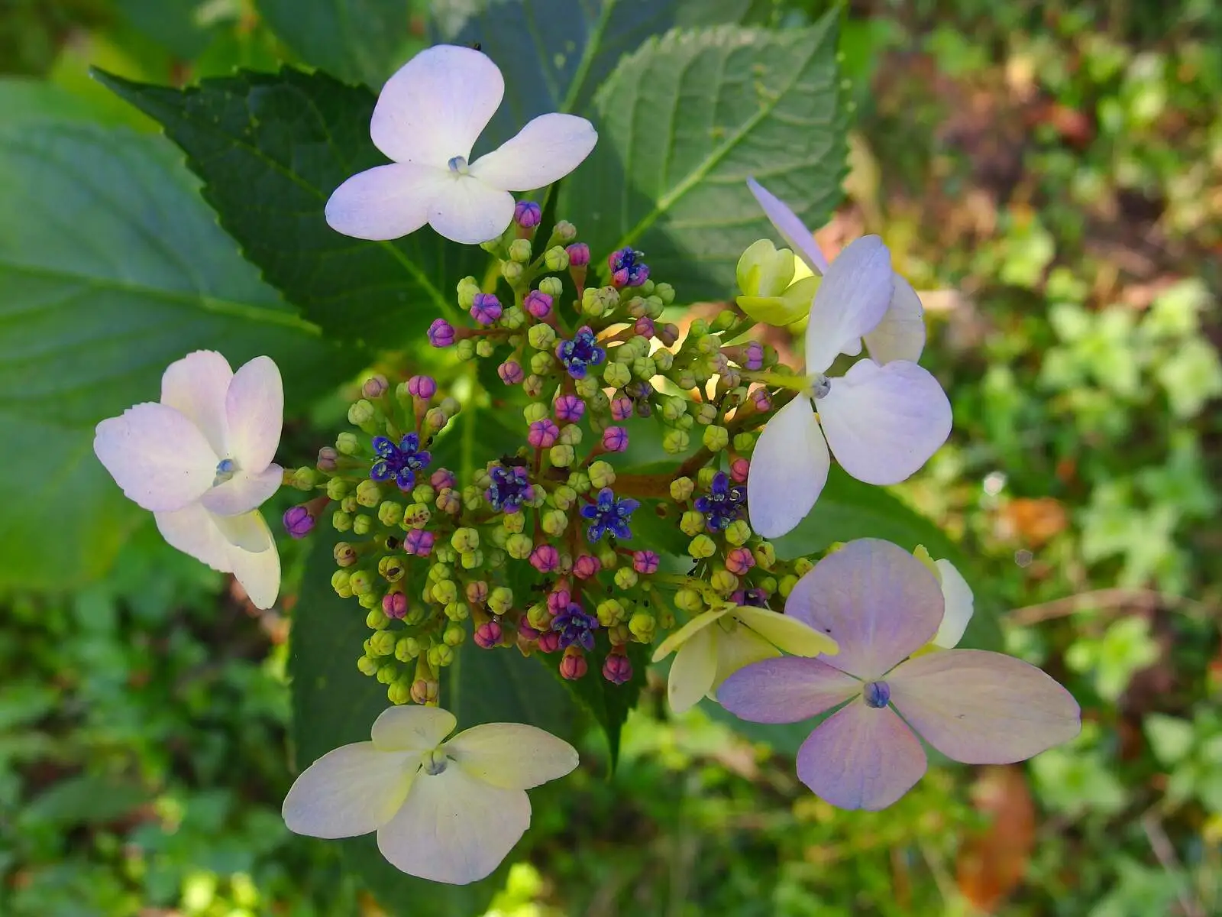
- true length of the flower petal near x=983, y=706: 2.0 cm
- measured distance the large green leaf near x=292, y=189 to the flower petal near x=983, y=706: 9.6 cm
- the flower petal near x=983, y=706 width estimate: 1.1 cm
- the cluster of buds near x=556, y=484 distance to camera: 13.3 cm
